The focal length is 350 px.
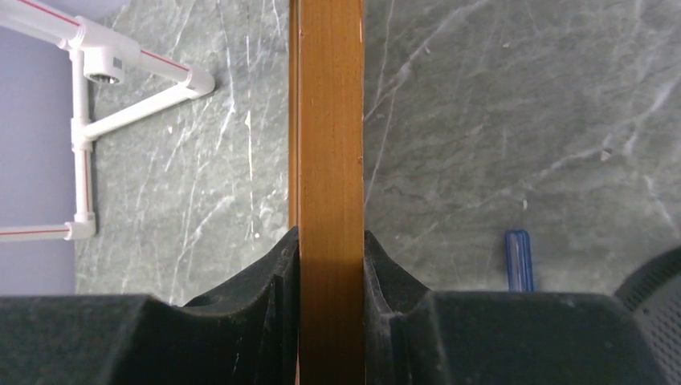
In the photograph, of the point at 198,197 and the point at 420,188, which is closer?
the point at 420,188

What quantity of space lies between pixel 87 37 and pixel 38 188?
1.679 feet

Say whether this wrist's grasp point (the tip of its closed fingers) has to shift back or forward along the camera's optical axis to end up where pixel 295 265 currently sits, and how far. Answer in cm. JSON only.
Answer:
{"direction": "back", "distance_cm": 4.1}

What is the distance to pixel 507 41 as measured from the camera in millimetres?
331

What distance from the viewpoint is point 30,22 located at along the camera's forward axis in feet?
1.078

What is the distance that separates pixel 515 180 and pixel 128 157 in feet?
2.114

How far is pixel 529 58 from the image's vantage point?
32.1cm

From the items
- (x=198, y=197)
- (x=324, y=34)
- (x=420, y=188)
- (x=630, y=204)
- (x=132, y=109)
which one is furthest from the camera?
(x=132, y=109)

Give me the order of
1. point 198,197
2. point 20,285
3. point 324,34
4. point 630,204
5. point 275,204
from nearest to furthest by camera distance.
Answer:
point 324,34 < point 630,204 < point 275,204 < point 198,197 < point 20,285

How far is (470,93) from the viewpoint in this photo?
1.136 feet

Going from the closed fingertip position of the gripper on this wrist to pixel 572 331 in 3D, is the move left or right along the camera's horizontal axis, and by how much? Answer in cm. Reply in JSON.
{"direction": "right", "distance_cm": 2.6}

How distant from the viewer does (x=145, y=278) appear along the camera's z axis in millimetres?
596

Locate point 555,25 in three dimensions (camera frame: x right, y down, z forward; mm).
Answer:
(189, -150, 312)

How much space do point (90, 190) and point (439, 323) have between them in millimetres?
825

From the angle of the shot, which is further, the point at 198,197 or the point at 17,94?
the point at 17,94

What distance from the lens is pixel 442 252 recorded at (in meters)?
0.352

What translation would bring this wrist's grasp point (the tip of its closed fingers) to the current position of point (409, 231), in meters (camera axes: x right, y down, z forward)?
(0.072, 0.024, 0.221)

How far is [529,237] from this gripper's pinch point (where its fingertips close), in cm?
23.0

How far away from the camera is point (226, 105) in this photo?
515mm

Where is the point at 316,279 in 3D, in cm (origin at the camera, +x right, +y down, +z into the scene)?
(-0.9, 2.6, 10.2)

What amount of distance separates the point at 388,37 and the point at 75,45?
0.337 metres

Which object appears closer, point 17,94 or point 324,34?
point 324,34

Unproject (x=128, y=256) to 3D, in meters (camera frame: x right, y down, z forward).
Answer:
(-0.395, 0.118, 0.624)

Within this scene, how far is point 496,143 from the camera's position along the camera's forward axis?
0.332 meters

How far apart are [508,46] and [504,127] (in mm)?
78

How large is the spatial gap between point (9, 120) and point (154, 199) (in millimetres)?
371

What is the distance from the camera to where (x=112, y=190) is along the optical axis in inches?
25.85
